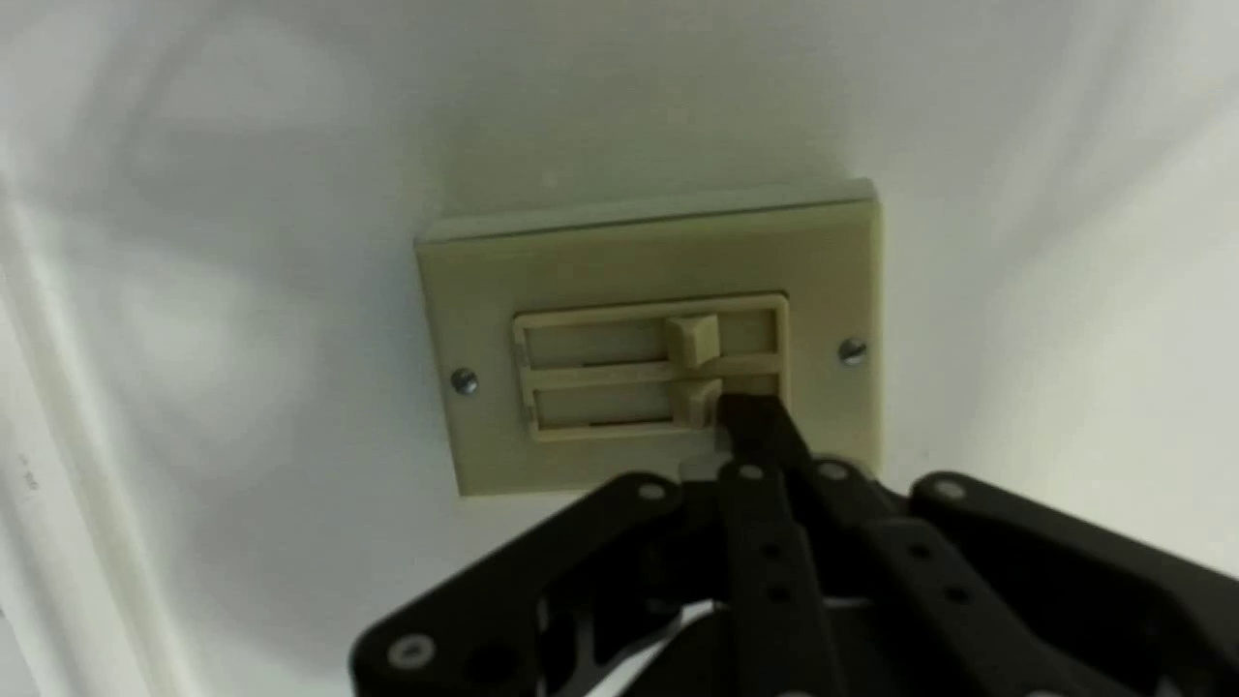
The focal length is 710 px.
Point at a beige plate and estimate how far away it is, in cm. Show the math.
Pixel: (581, 266)
Endpoints: (435, 353), (881, 325)
Apparent size = √((881 − 435)² + (353 − 325)²) = 447 px
Physical size ≈ 11.0 cm
Distance from the camera = focal length × physical size / apparent size = 710 × 11.0 / 447 = 17.5 cm
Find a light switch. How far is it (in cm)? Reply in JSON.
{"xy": [649, 347], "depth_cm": 17.3}
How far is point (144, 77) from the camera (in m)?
0.204
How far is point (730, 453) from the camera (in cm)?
14.3
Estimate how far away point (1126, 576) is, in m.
0.098
